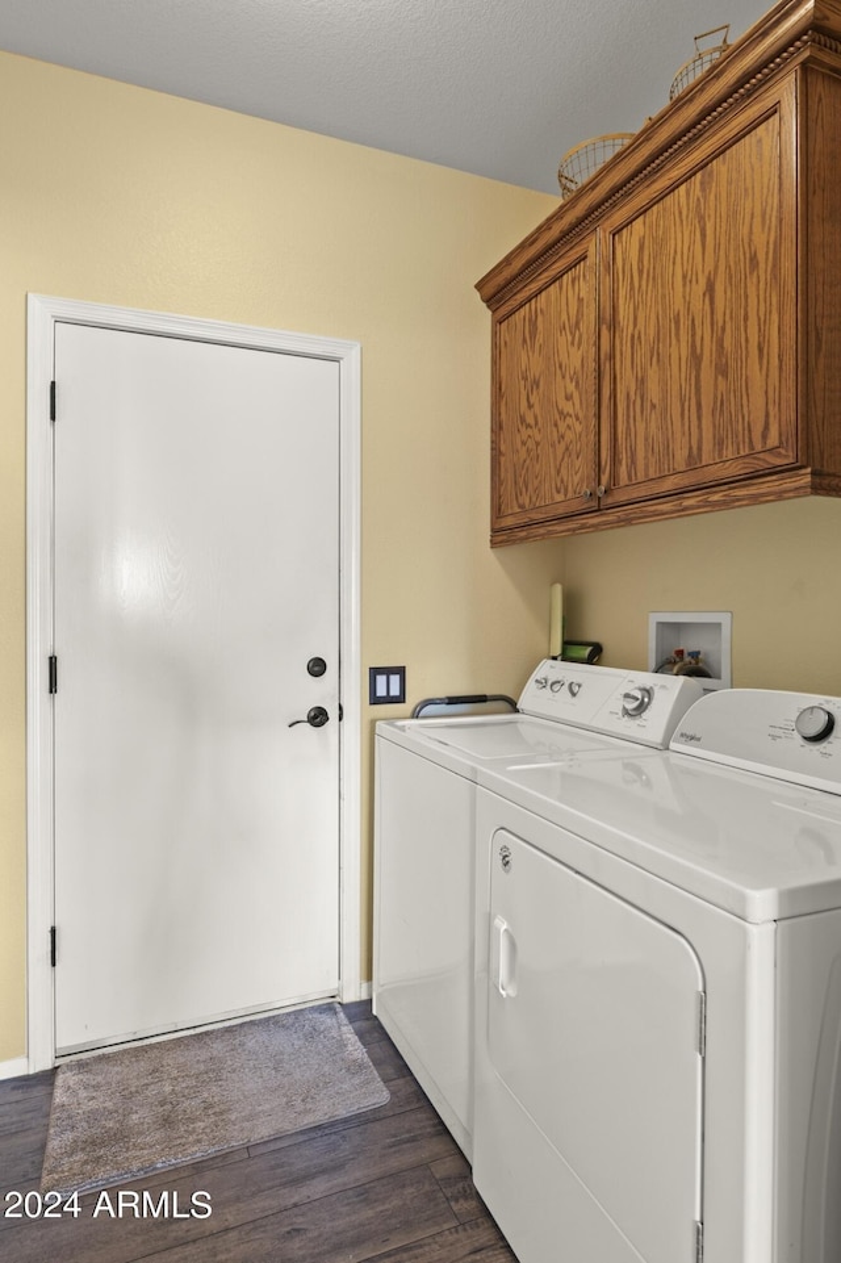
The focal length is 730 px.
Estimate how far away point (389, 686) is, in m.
2.262
